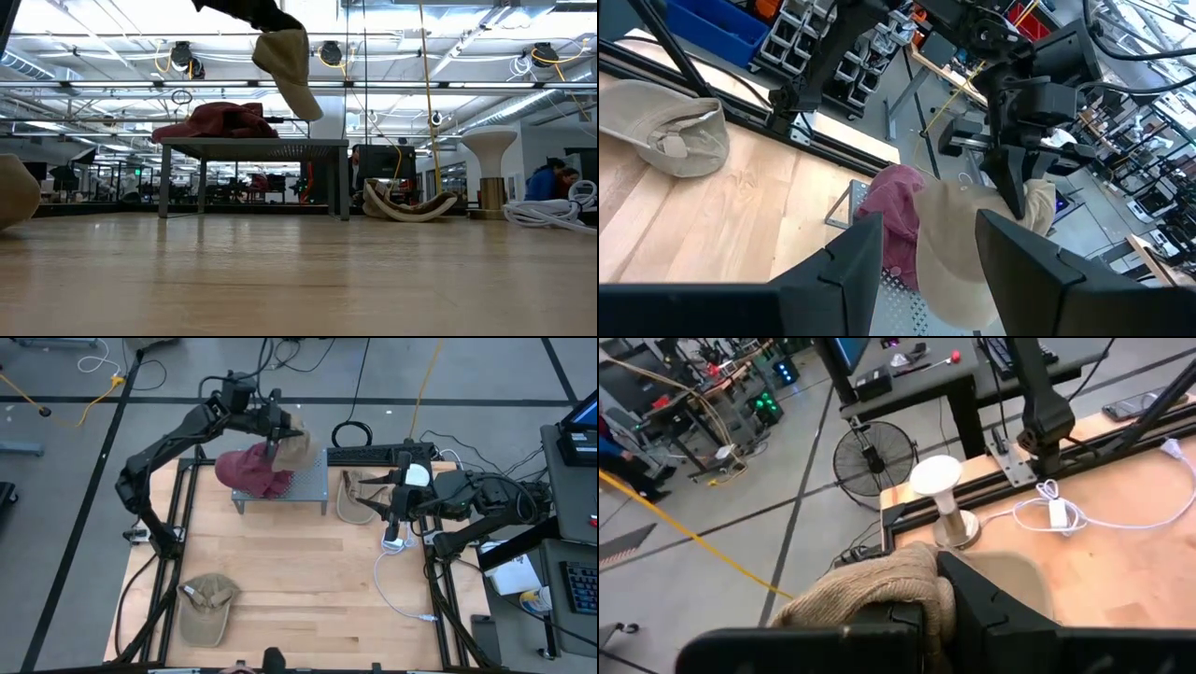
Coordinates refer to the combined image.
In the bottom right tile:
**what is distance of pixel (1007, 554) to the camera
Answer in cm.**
About 51.2 centimeters

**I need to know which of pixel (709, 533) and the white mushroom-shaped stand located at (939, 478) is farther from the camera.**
Pixel (709, 533)

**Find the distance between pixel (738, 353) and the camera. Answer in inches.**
About 196.1 inches

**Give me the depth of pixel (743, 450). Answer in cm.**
About 437.1 centimeters

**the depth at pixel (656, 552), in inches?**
About 122.8 inches

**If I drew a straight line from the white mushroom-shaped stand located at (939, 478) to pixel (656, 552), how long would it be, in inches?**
About 146.5 inches

